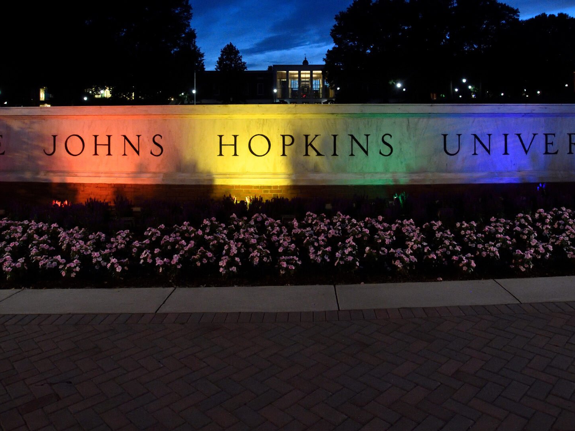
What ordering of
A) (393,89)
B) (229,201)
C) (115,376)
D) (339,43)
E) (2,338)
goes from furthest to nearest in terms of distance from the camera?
(393,89) → (339,43) → (229,201) → (2,338) → (115,376)

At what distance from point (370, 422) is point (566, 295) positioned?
139 inches

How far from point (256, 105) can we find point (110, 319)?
5.13m

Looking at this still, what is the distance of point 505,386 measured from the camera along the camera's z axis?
3.84 meters

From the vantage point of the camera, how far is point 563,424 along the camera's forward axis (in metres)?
3.32

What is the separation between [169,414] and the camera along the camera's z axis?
3582mm

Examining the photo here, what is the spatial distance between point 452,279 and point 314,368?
10.4ft

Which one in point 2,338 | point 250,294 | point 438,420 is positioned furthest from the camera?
point 250,294

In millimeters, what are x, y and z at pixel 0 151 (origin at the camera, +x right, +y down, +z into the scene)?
(-5296, -1176, 10572)

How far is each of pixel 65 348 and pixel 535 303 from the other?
4492 millimetres

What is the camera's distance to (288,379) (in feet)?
13.3

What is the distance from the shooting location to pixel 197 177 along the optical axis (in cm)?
1000

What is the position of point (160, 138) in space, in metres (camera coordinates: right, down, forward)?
(-2.25, -1.37, 10.06)

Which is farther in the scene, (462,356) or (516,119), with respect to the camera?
(516,119)

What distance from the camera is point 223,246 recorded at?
7433mm

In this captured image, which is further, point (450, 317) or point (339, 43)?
point (339, 43)

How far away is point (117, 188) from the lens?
10.2 meters

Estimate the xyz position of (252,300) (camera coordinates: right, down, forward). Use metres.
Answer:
(-0.37, 0.91, 6.03)

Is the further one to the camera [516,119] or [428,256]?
[516,119]

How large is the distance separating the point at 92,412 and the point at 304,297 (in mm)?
2876

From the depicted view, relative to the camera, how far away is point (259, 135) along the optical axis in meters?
9.88

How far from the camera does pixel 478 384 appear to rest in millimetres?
3890

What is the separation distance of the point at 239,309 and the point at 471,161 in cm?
592
